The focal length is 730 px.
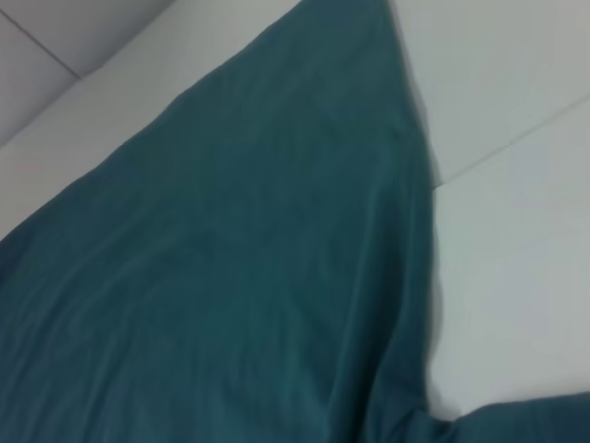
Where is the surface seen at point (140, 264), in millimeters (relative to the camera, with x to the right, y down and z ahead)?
(-111, 31, 533)

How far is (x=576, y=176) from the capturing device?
0.30 m

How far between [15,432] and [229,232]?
0.20 m

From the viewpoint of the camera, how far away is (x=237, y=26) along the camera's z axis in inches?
27.67

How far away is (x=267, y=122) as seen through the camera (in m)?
0.53

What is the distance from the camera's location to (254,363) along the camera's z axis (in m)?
0.37

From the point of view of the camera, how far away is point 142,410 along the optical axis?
1.363 ft

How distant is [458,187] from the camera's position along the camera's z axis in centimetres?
34.6

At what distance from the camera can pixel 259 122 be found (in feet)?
1.77

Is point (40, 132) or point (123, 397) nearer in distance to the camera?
point (123, 397)

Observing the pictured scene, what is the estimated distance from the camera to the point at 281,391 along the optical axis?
0.34 meters

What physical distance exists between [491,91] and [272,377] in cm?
18.1

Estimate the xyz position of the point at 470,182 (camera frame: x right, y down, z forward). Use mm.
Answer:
(83, -18, 343)

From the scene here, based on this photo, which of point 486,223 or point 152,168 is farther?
point 152,168

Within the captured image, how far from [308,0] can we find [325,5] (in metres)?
0.03

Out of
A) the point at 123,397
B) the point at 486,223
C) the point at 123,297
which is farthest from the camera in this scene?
the point at 123,297

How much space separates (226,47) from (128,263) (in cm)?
24.5

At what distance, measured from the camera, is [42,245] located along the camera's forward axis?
0.70 metres

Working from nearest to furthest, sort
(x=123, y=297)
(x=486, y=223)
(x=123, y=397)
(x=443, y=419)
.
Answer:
(x=443, y=419), (x=486, y=223), (x=123, y=397), (x=123, y=297)

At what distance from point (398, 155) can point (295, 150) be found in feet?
0.33

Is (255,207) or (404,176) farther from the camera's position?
(255,207)

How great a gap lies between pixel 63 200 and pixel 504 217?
53.2cm

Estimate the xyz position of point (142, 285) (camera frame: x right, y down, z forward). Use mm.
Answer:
(-106, 44, 511)
